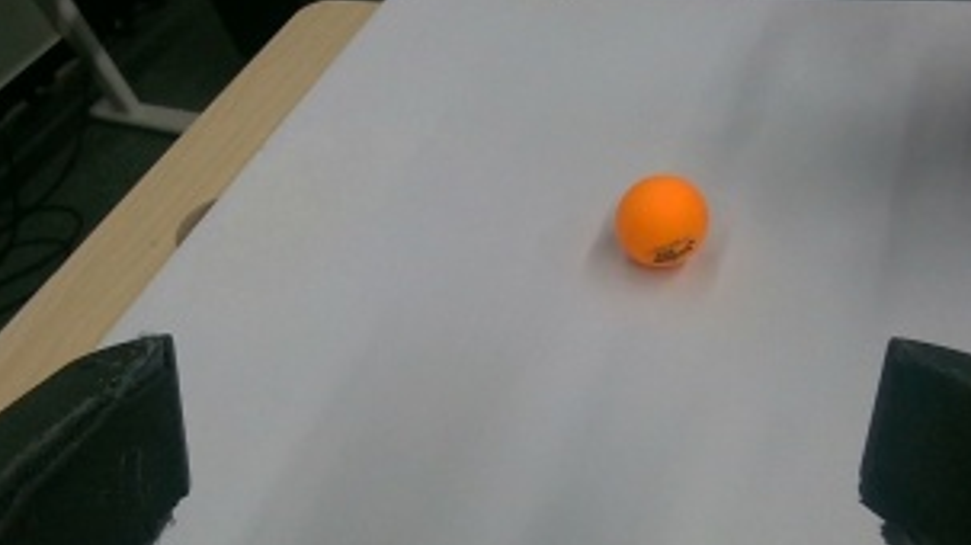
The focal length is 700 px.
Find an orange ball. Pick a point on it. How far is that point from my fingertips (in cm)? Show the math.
Where the fingertips would meet: at (524, 354), depth ≈ 11.2 cm
Orange ball: at (661, 209), depth ≈ 28.9 cm
Forward = object depth − fingertip depth = 28.9 − 11.2 = 17.7 cm
Right of the fingertips ≈ 7.4 cm
Down from the fingertips ≈ -5.0 cm
Straight-line distance = √(forward² + right² + down²) = √(17.7² + 7.4² + (-5.0)²) = 19.8 cm
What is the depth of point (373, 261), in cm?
35.4
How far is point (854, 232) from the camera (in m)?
0.31
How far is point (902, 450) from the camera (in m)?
0.08
